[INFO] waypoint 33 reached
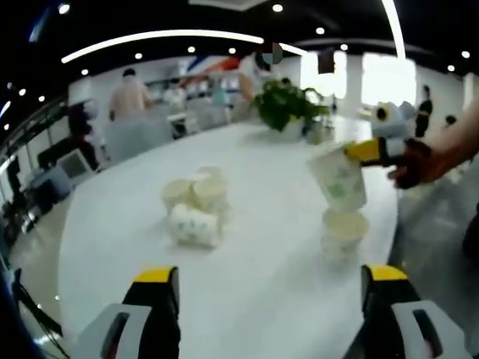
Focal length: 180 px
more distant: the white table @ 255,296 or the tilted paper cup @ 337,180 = white table
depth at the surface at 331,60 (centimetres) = 157.9
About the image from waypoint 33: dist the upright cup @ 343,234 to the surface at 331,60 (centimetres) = 222.1
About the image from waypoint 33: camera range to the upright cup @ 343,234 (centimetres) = 19.9
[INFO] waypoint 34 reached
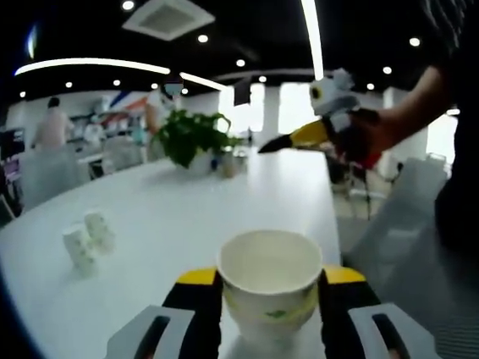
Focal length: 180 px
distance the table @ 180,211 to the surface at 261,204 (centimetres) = 22.8
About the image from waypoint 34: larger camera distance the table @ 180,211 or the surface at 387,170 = surface at 387,170
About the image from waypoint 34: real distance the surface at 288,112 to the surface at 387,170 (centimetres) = 346.2
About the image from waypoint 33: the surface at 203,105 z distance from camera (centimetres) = 266.6
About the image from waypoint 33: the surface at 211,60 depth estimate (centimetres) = 470.6
